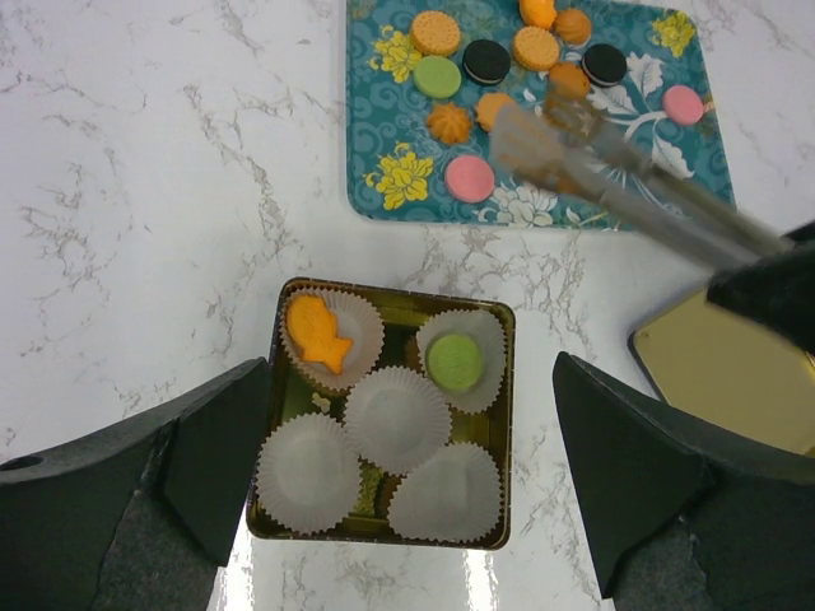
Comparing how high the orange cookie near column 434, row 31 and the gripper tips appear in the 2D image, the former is higher.
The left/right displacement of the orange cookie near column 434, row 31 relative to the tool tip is 2 cm right.
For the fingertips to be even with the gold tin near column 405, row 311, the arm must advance 16 cm.
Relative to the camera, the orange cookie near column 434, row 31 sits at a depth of 47 cm.
